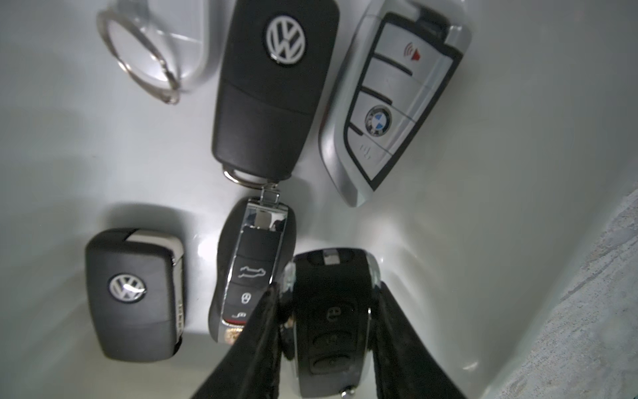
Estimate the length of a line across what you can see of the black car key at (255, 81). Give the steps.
Real size: about 3.4 cm
Edge pixels: (221, 74), (319, 96)
Size in the image = sqrt((319 - 221)^2 + (96 - 74)^2) = 100 px
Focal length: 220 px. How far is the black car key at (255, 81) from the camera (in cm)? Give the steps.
Depth = focal length * real size / size in the image = 220 * 3.4 / 100 = 7.5 cm
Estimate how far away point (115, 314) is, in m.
0.096
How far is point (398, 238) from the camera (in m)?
0.129
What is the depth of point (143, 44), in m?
0.078
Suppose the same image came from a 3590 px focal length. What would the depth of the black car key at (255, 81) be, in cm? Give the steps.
Depth = focal length * real size / size in the image = 3590 * 3.4 / 100 = 122.1 cm
